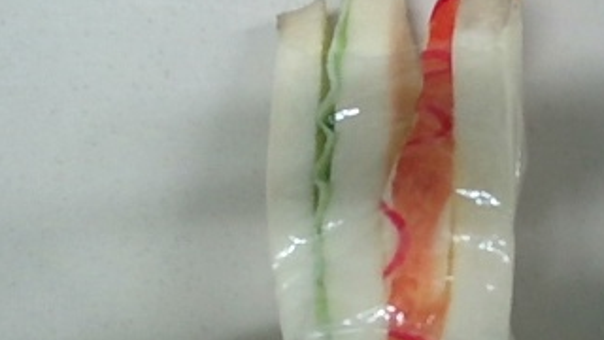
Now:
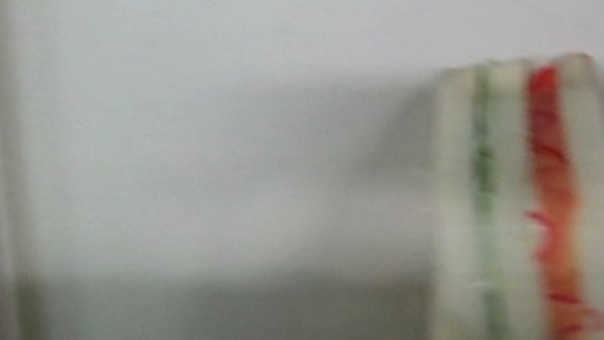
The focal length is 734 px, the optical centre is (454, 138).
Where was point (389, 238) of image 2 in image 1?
[238, 221]
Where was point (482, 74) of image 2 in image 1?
moved
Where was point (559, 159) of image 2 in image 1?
moved
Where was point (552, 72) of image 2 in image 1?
moved
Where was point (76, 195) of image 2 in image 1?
out of view
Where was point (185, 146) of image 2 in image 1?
out of view
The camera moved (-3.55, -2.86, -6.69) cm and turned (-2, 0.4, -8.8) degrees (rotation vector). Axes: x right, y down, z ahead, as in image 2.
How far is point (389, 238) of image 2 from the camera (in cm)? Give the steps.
Match in image 1: (238, 221)
Lens distortion: small
Corrected for the turn = (238, 221) rotated by (2, -0.4, 8.8) degrees = (225, 161)
Disparity in x = 225 - 389 = -164 px
Pixels from centre = 225 - 454 = -229 px
Depth = (focal length * move right - pixels from centre * move ahead) / disparity = (734 * (-3.55) - (-229) * (-6.69)) / (-164) = (-2605.7 - 1532.01) / (-164) = -4137.71 / (-164) = 25.2 cm
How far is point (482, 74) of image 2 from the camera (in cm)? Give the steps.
Match in image 1: it moved, so can't triangulate
Depth by eye ≈ 22.8 cm
